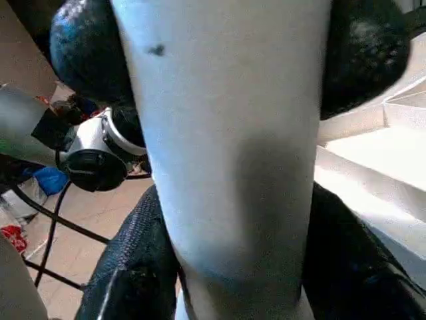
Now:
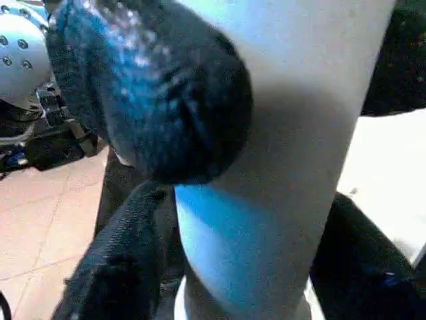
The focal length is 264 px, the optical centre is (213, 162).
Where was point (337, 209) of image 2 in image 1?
on the gripper
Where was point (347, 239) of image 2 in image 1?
on the gripper
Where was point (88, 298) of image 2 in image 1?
on the gripper
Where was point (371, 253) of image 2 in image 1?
on the gripper
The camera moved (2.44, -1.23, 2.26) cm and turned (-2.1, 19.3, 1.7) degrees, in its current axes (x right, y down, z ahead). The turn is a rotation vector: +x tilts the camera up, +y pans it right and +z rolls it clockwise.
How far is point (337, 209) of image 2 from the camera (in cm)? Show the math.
Match in image 1: it moves with the camera, so can't triangulate
Estimated depth ~ 7.4 cm
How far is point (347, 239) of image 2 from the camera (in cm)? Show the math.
Match in image 1: it moves with the camera, so can't triangulate
Estimated depth ~ 6.6 cm
